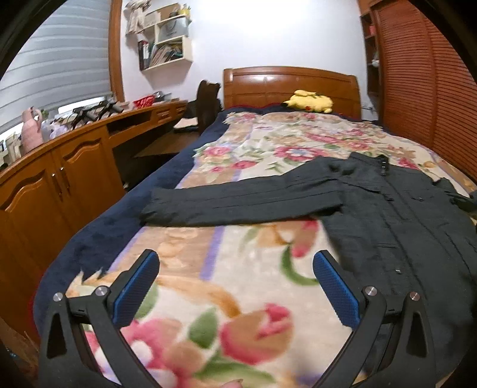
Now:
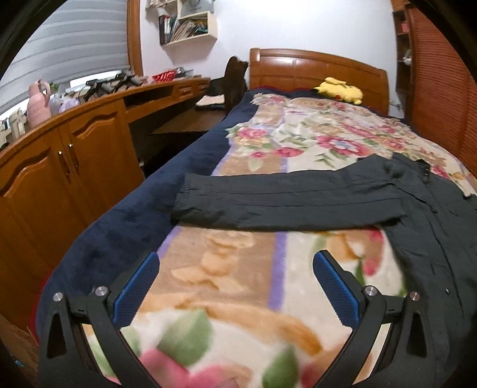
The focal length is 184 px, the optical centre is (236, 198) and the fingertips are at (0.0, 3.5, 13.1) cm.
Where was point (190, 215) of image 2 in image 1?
[152, 217]
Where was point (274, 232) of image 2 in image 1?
[215, 226]
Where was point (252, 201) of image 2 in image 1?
[200, 205]
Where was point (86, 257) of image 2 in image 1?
[77, 250]
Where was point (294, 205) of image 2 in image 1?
[234, 205]
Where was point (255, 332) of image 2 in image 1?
[188, 295]
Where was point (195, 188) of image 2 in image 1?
[159, 198]
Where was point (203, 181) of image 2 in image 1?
[166, 193]
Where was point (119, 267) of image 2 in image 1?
[100, 255]
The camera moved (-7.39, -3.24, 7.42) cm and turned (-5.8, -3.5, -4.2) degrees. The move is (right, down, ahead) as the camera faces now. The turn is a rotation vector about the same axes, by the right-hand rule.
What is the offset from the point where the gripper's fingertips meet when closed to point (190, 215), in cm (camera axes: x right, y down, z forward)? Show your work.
Match in image 1: (152, 217)
Lens distortion: too large to triangulate
Estimated depth: about 25.8 cm
Right of the camera: about -6.8 cm
Down from the camera: about 2.4 cm
From the fingertips = (right, down, depth) - fingertips = (-6.8, 2.4, 25.8) - (0.0, 3.5, 13.1) = (-6.8, -1.1, 12.7) cm
Between the fingers? no
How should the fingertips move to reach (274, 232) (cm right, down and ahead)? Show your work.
Match in image 1: (215, 226)
Lens distortion: small
Corrected for the turn = (215, 226) rotated by (5.8, 3.5, 4.2) degrees = (225, 206)
Disparity in x = 225 - 274 = -49 px
Pixels from centre = 225 - 236 = -11 px
Depth = (focal length * move right - pixels from centre * move ahead) / disparity = (184 * (-7.39) - (-11) * 7.42) / (-49) = (-1359.76 - (-81.62)) / (-49) = -1278.14 / (-49) = 26.1 cm
Right of the camera: about 5.5 cm
Down from the camera: about 5.0 cm
From the fingertips = (right, down, depth) - fingertips = (5.5, 5.0, 26.1) - (0.0, 3.5, 13.1) = (5.5, 1.5, 13.0) cm
Between the fingers? no
